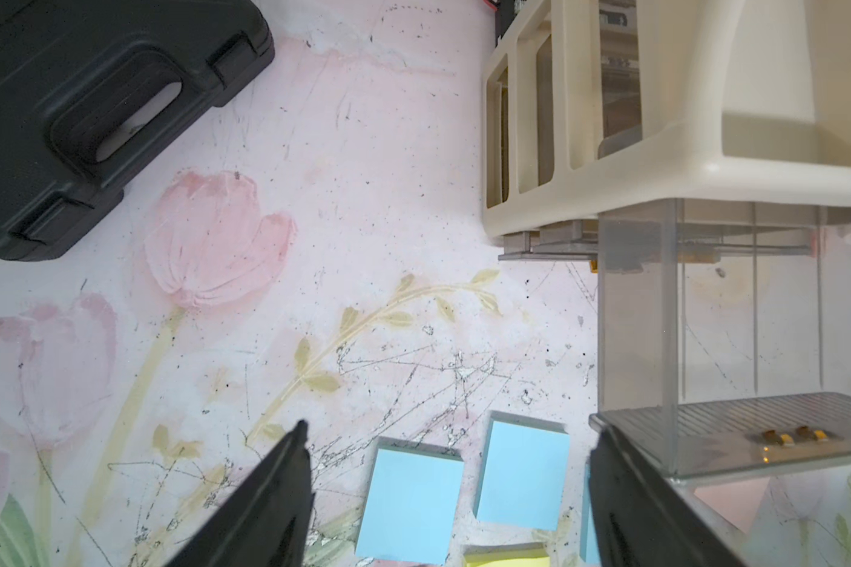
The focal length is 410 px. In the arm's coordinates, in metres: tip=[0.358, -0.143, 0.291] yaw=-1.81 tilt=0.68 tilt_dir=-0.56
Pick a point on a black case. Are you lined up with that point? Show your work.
Black case: at (54, 3)
Going straight down, the gripper lands at: (375, 339)
Gap right in the picture: about -0.220 m
Gap up in the picture: about 0.214 m
Picture right, in the arm's axes = (cos(yaw), sin(yaw)) = (cos(-1.81), sin(-1.81)) = (-0.237, -0.972)
Picture up, in the arm's axes = (-sin(yaw), cos(yaw)) = (0.972, -0.237)
Move = gap right * picture right + gap up * picture up = -0.220 * (-0.237, -0.972) + 0.214 * (0.972, -0.237) = (0.260, 0.163) m
Goal = tip + move = (0.358, -0.143) + (0.260, 0.163) = (0.618, 0.020) m
Length of the move = sqrt(0.260^2 + 0.163^2) = 0.307 m
Lined up (within 0.02 m)? 0.307 >= 0.02, so no
